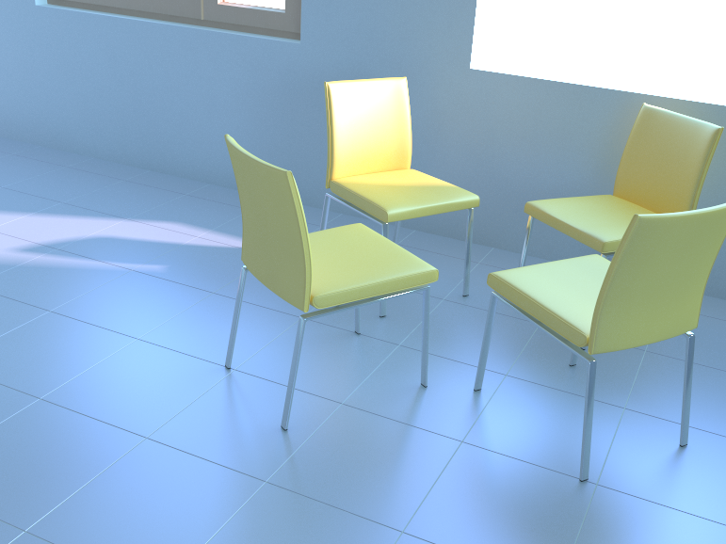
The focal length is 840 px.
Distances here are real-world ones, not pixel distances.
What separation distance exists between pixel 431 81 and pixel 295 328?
1.22 metres

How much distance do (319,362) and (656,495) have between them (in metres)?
1.01

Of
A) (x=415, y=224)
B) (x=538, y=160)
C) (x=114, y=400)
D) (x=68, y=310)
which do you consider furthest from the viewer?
(x=415, y=224)

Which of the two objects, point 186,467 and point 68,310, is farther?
point 68,310

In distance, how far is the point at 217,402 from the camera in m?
2.29

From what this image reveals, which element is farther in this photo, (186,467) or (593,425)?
(593,425)

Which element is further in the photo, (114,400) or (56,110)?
(56,110)

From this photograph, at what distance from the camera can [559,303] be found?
2096mm

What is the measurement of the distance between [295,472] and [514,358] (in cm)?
88

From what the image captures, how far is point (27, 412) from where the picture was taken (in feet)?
7.23

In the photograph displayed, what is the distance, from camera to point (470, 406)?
7.67ft

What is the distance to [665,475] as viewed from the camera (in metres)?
2.09

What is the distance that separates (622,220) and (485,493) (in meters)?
1.14

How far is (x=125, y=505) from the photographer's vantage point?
1.89 metres

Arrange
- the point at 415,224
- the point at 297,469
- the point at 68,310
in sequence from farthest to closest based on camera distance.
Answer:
the point at 415,224 → the point at 68,310 → the point at 297,469

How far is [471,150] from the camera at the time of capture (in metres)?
3.33

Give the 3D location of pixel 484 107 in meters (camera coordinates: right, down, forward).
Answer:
(0.48, -0.64, 3.25)

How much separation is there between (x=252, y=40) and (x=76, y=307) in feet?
4.83

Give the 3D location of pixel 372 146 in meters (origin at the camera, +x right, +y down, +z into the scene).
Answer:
(0.03, -0.45, 3.01)

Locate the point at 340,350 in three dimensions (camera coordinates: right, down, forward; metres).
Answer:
(-0.07, 0.24, 2.59)

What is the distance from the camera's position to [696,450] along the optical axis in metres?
2.20

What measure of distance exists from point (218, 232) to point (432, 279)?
140cm

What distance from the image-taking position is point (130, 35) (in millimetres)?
3887
